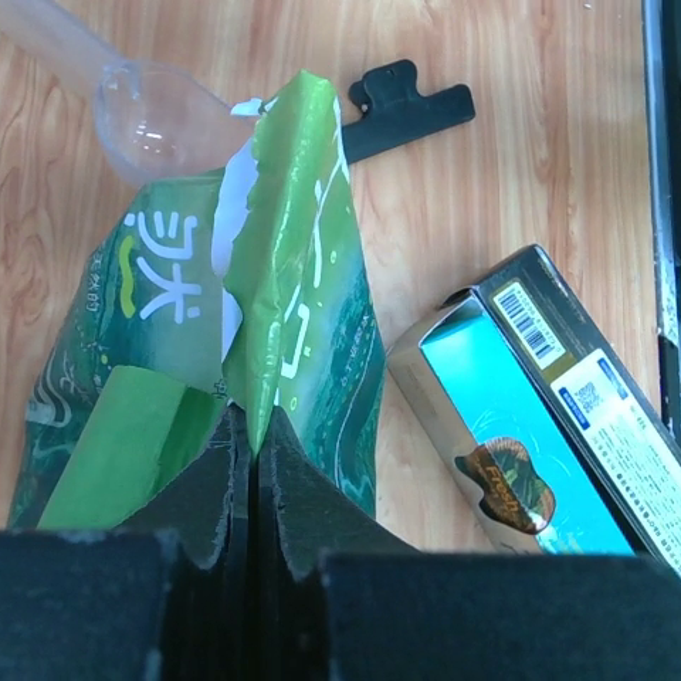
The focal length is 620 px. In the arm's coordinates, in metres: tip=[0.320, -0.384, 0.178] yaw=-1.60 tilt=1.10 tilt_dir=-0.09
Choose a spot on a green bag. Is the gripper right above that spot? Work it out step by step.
Green bag: pixel (216, 266)
Going straight down, the gripper lands at: (214, 446)
Error right in the picture ≈ -0.011 m
Error up in the picture ≈ 0.035 m
Picture right, in the arm's axes = (cos(yaw), sin(yaw)) = (cos(-1.60), sin(-1.60)) = (-0.029, -1.000)
Picture up, in the arm's axes = (-sin(yaw), cos(yaw)) = (1.000, -0.029)
Move = error right × picture right + error up × picture up = -0.011 × (-0.029, -1.000) + 0.035 × (1.000, -0.029) = (0.035, 0.010) m
Target = tip + move = (0.320, -0.384) + (0.035, 0.010) = (0.355, -0.374) m
Length of the move = √(0.035² + 0.010²) = 0.036 m
Lined up (within 0.02 m)? 0.036 ≥ 0.02, so no
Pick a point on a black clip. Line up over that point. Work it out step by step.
Black clip: pixel (405, 114)
Going straight down, the gripper lands at: (214, 446)
Error right in the picture ≈ 0.104 m
Error up in the picture ≈ 0.191 m
Picture right, in the arm's axes = (cos(yaw), sin(yaw)) = (cos(-1.60), sin(-1.60)) = (-0.029, -1.000)
Picture up, in the arm's axes = (-sin(yaw), cos(yaw)) = (1.000, -0.029)
Move = error right × picture right + error up × picture up = 0.104 × (-0.029, -1.000) + 0.191 × (1.000, -0.029) = (0.188, -0.110) m
Target = tip + move = (0.320, -0.384) + (0.188, -0.110) = (0.508, -0.494) m
Length of the move = √(0.188² + (-0.110)²) = 0.218 m
Already lined up (within 0.02 m)? 0.218 ≥ 0.02, so no
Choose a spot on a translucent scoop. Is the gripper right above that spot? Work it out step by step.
Translucent scoop: pixel (170, 131)
Going straight down, the gripper lands at: (214, 446)
Error right in the picture ≈ -0.028 m
Error up in the picture ≈ 0.161 m
Picture right, in the arm's axes = (cos(yaw), sin(yaw)) = (cos(-1.60), sin(-1.60)) = (-0.029, -1.000)
Picture up, in the arm's axes = (-sin(yaw), cos(yaw)) = (1.000, -0.029)
Move = error right × picture right + error up × picture up = -0.028 × (-0.029, -1.000) + 0.161 × (1.000, -0.029) = (0.162, 0.023) m
Target = tip + move = (0.320, -0.384) + (0.162, 0.023) = (0.482, -0.361) m
Length of the move = √(0.162² + 0.023²) = 0.164 m
Lined up (within 0.02 m)? 0.164 ≥ 0.02, so no
